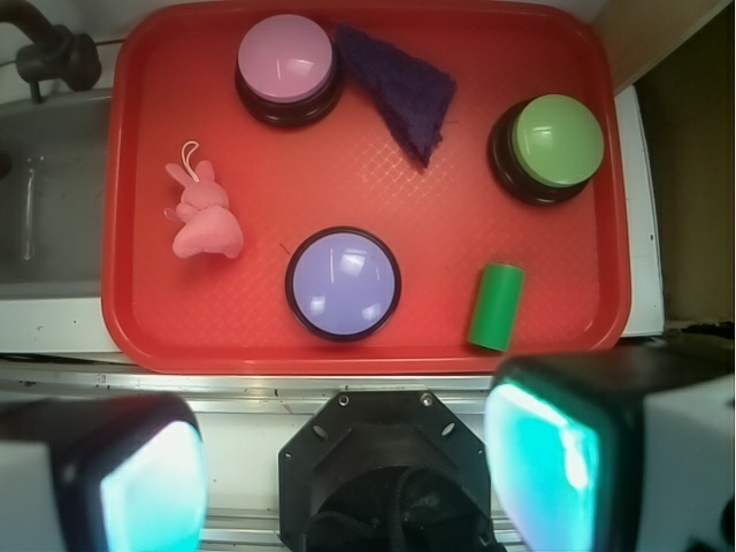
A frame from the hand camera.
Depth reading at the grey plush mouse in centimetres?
I can't see the grey plush mouse here.
Do you have the grey metal sink in sight?
Yes
Point to the grey tap, then give the depth in centimetres.
[45, 52], 28.9 cm
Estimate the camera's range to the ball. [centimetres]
I can't tell, because I don't see any ball.
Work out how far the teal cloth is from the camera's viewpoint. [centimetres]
This photo doesn't show any teal cloth.
